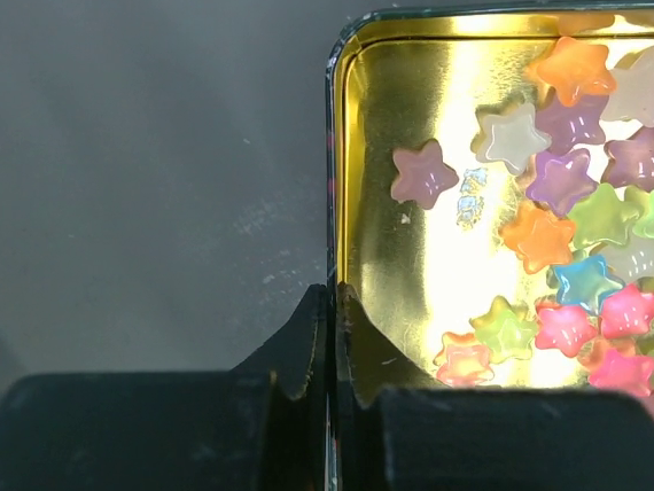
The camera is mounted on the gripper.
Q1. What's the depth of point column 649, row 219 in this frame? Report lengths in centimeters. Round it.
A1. approximately 15 centimeters

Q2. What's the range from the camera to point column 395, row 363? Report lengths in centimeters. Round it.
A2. approximately 8 centimeters

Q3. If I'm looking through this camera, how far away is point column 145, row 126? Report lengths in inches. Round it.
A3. approximately 6 inches

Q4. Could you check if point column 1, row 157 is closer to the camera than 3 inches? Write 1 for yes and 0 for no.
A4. 0

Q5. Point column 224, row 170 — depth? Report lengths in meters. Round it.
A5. approximately 0.16 meters

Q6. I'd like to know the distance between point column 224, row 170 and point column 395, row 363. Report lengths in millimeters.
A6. approximately 104 millimeters

